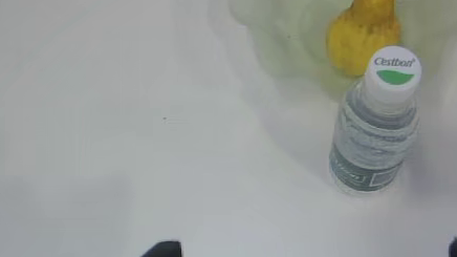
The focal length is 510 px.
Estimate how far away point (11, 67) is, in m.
0.504
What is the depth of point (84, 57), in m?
0.509
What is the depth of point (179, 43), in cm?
51.6
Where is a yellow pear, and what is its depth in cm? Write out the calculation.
Location: (365, 27)
Edges: (332, 63), (394, 1)
Span in the image = √((394 - 332)² + (63 - 1)²) = 88 px
Physical span ≈ 7.7 cm
Depth = focal length · physical span / span in the image = 510 · 7.7 / 88 = 44.6 cm
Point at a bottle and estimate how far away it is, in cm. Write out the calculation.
Location: (377, 121)
Edges: (339, 113), (416, 127)
Span in the image = √((416 - 339)² + (127 - 113)²) = 78 px
Physical span ≈ 5.3 cm
Depth = focal length · physical span / span in the image = 510 · 5.3 / 78 = 34.7 cm
